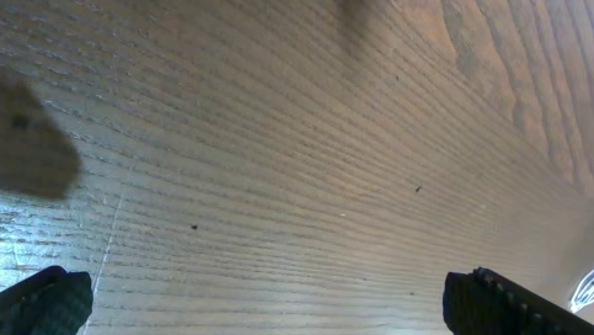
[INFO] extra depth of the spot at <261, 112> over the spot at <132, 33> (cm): 3.6
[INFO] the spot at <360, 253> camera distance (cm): 21.7
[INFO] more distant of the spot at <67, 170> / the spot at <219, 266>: spot at <219, 266>
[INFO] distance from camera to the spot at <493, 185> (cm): 28.1
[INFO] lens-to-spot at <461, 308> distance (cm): 9.1
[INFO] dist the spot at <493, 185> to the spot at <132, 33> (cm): 25.8
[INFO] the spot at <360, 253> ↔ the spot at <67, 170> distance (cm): 15.6
